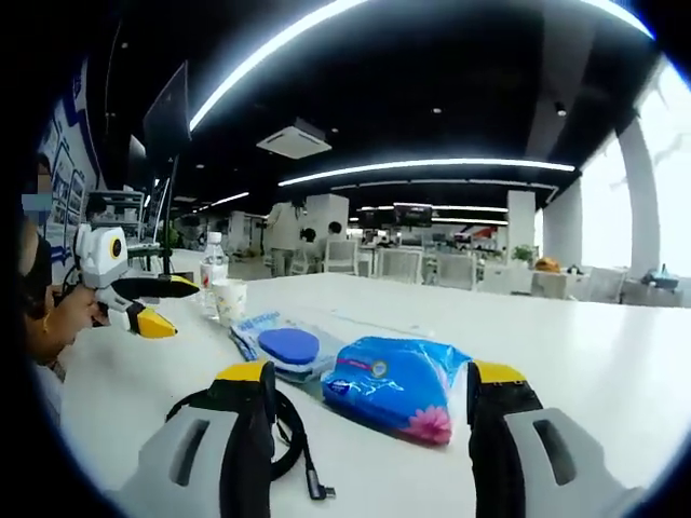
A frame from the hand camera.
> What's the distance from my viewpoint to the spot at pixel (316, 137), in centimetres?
325.6 cm
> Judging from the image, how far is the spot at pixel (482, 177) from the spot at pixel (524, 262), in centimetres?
273.0 cm
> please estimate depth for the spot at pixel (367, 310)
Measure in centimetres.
58.6 cm
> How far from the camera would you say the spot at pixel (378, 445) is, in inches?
6.0 in
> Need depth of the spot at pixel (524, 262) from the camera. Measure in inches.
113.1 in
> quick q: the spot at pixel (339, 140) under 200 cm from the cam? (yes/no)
No
